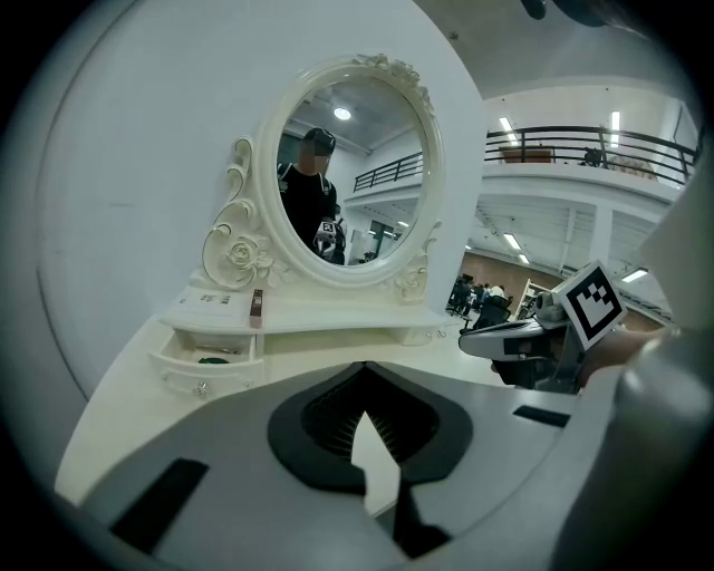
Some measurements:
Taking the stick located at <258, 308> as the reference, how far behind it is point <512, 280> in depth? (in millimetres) about 3348 mm
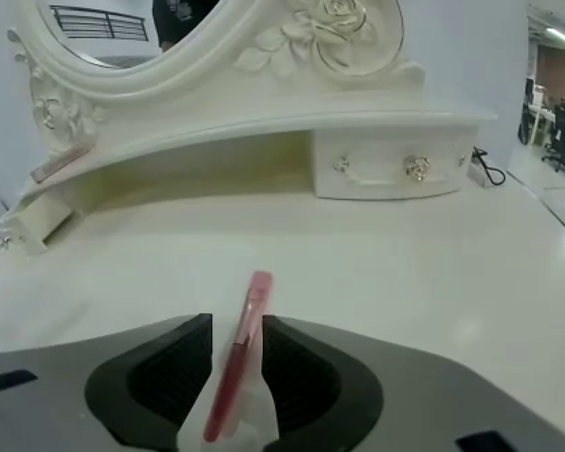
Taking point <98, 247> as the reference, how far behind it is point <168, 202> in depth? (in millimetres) about 60 mm
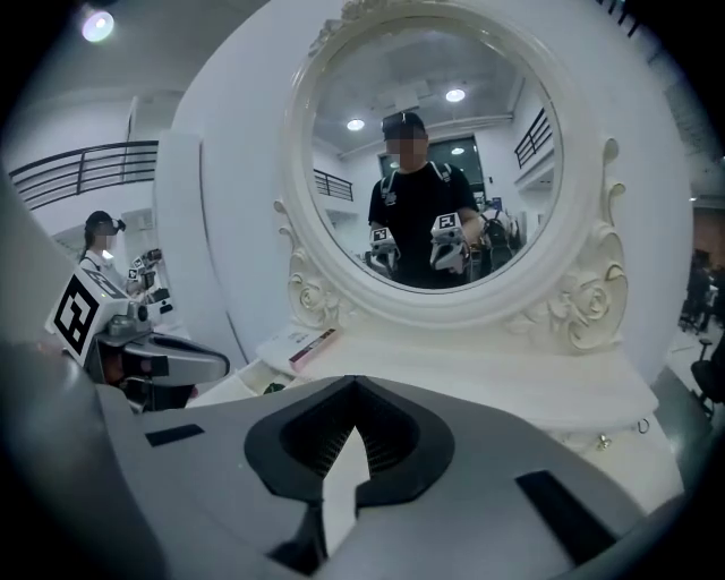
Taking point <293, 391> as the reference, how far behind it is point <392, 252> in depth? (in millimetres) about 215 mm
